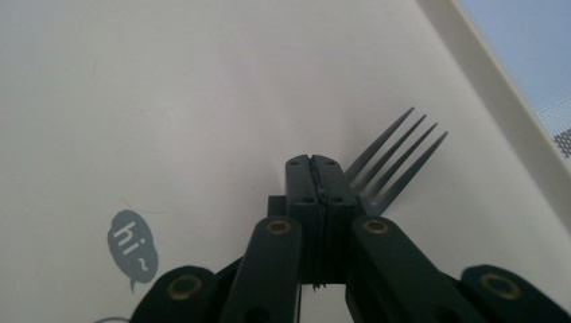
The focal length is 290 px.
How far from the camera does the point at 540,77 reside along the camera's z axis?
15.0 cm

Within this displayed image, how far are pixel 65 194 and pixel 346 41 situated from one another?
153 millimetres

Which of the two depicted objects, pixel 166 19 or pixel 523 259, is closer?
pixel 523 259

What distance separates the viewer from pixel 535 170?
132 mm

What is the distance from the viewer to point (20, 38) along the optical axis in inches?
5.78

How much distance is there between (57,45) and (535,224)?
0.245 metres

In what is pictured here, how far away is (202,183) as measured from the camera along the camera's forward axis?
134mm

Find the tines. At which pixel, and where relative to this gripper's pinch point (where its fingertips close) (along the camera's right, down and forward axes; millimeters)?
(379, 164), offset (35, -5, 24)

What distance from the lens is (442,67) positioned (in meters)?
0.147

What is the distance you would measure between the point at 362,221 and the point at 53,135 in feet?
0.479

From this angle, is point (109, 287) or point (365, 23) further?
point (365, 23)

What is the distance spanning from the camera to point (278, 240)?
0.219 ft

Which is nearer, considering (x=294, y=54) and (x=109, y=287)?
(x=109, y=287)

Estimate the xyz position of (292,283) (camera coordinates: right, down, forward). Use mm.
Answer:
(1, 22, 54)

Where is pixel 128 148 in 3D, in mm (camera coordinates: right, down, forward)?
(-73, -6, 136)

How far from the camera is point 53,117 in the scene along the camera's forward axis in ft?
0.454

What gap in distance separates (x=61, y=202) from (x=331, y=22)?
15.6 cm

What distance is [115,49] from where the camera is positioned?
14.7 cm
